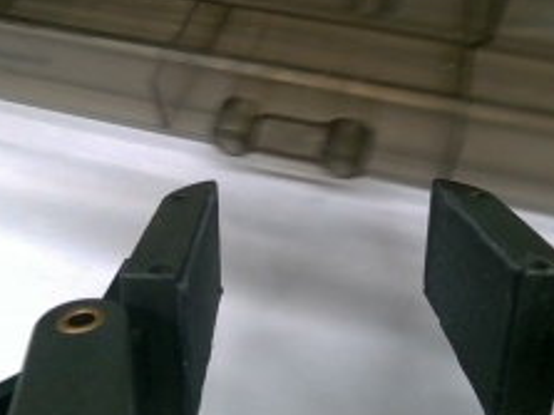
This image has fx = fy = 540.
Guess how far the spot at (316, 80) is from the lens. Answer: 12.4 centimeters
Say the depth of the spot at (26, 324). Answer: 11.8 centimeters
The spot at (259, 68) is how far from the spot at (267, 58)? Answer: 0.3 centimeters
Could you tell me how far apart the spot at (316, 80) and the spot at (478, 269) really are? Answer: 6.6 centimeters
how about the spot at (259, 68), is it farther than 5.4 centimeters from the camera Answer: Yes
